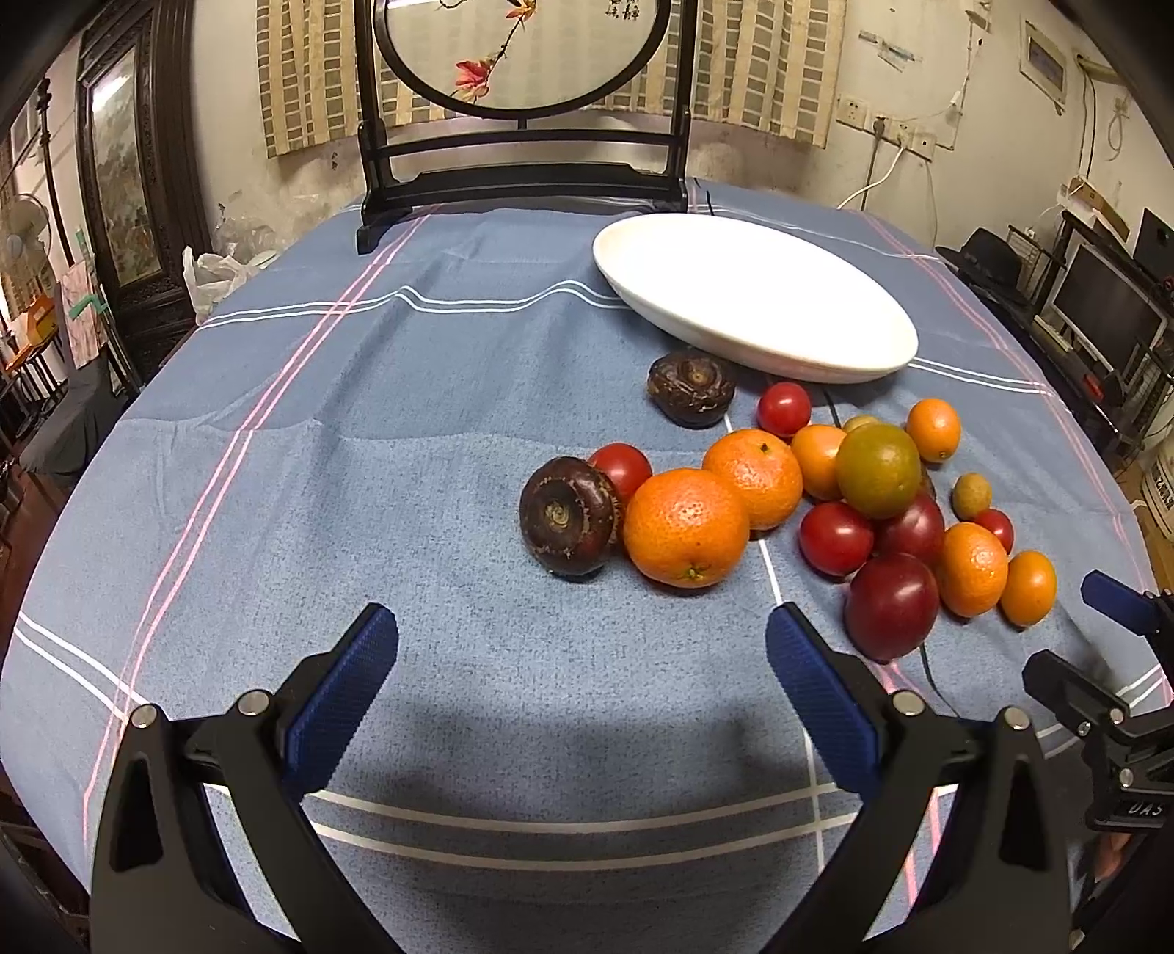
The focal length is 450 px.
Query: Any idea how far the mandarin seen at x=687, y=529 is from the dark fruit seen at x=569, y=525 (mm)? Tell me briefly.
Result: approx 41 mm
Query: I'm wondering whether the mandarin is less wide than 31 mm.
Result: No
